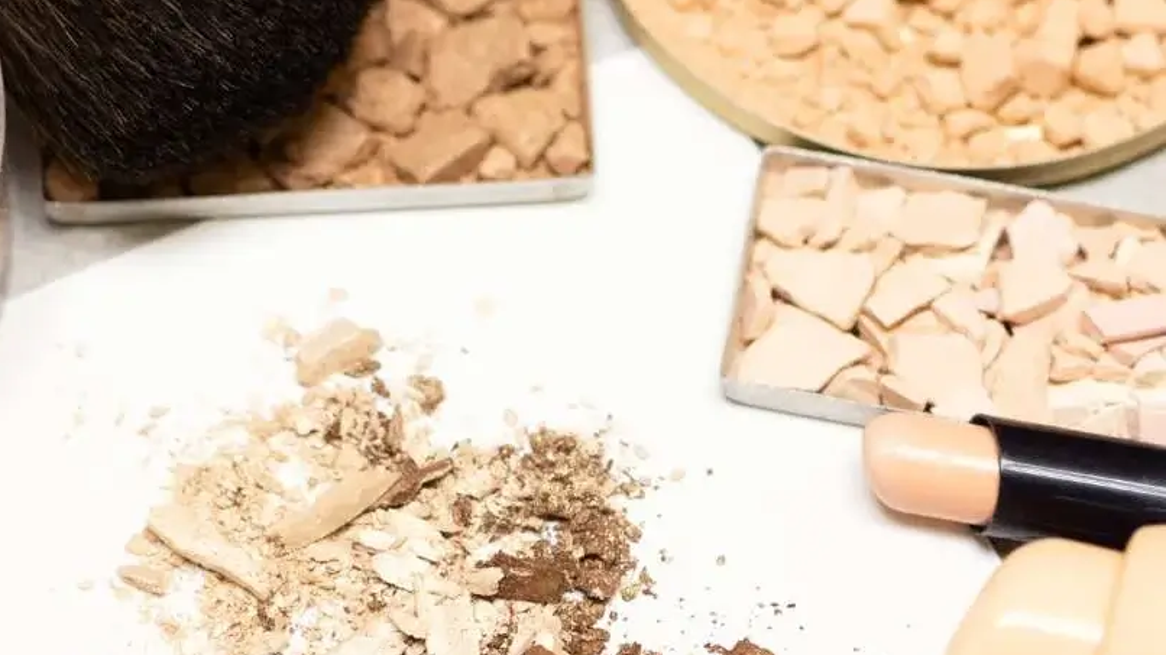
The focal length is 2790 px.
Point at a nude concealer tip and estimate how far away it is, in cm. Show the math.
Location: (932, 467)
Opposite edges: (864, 441), (998, 492)
Size in pixels = sqrt((998 - 864)**2 + (492 - 441)**2) = 143 px
Physical size ~ 1.4 cm
Depth = focal length * physical size / size in pixels = 2790 * 1.4 / 143 = 27.3 cm
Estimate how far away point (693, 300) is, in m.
0.30
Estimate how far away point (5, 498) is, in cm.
29.3
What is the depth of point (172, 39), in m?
0.28
